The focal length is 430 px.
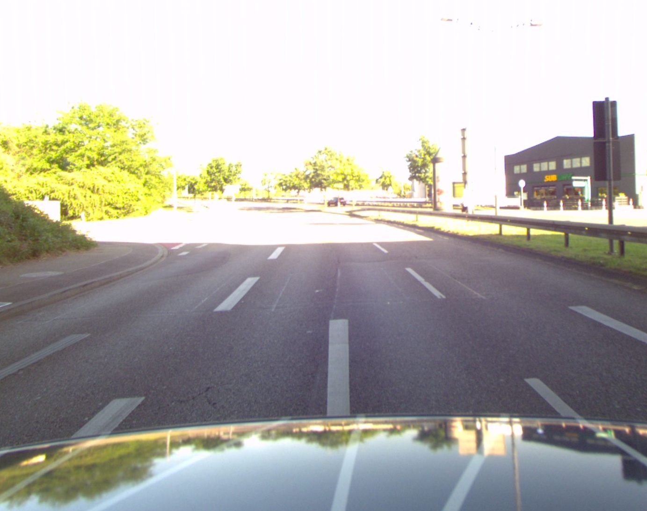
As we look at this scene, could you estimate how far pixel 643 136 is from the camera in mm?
37296

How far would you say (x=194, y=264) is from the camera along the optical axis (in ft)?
43.2

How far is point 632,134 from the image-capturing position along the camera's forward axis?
37.5 metres

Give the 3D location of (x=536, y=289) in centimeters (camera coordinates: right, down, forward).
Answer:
(377, 58, 728)

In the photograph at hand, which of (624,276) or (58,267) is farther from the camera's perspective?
(58,267)

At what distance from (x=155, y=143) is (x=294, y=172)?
2196 cm

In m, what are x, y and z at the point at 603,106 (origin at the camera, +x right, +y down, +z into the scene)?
(6.27, -3.30, 8.62)

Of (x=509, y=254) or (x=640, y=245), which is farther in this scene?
(x=509, y=254)

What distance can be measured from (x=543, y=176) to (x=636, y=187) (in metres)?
11.5

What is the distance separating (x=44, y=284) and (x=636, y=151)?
4677 centimetres

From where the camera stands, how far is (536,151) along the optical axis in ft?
161

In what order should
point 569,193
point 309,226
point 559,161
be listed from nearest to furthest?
1. point 309,226
2. point 559,161
3. point 569,193

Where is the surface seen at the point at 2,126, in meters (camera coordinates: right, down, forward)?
(-50.90, -21.04, 71.21)

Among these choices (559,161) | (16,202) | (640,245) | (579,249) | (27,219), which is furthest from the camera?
(559,161)

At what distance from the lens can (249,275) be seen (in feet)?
34.4

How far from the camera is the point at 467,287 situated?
7.74 meters

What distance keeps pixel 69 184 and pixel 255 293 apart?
43.5 m

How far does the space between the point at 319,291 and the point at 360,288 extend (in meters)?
0.77

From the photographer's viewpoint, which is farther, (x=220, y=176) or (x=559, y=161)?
(x=220, y=176)

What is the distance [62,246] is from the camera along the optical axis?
49.2 feet

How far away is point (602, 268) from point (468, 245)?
639cm

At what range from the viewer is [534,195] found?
50.1m

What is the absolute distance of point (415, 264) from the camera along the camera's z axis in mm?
10611
